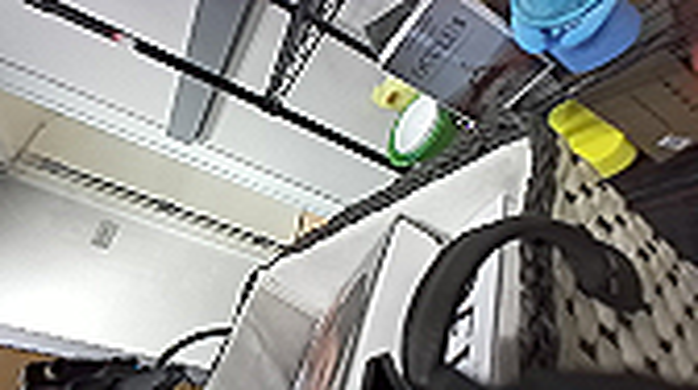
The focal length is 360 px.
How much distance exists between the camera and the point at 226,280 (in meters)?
2.985

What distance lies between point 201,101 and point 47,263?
194.7 centimetres

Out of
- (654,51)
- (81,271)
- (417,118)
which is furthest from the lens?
(81,271)

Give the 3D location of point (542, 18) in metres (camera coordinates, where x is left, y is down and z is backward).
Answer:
(-0.305, -0.270, -0.541)

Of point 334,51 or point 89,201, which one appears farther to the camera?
point 89,201

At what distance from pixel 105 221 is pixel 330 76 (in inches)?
89.71

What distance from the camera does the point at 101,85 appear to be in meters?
1.458

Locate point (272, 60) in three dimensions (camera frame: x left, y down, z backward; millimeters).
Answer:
(221, -458, -1200)

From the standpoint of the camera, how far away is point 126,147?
8.849 feet

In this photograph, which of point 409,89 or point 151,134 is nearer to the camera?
point 409,89

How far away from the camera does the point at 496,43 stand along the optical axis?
61.8 cm

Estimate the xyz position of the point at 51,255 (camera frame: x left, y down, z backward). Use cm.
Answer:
(194.8, 38.6, -244.8)

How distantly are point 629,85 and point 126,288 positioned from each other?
2.972 m

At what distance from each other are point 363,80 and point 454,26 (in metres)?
0.639

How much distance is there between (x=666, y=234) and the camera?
2.942ft

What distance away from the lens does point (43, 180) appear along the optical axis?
98.00 inches

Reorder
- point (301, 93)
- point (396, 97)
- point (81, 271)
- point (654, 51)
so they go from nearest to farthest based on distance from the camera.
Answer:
1. point (654, 51)
2. point (396, 97)
3. point (301, 93)
4. point (81, 271)

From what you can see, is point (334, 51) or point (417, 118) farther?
point (334, 51)

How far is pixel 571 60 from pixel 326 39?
717 mm

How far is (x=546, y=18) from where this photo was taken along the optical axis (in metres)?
0.537

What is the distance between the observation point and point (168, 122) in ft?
5.150

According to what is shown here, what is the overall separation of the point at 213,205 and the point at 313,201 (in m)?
1.308

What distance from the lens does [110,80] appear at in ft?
4.681
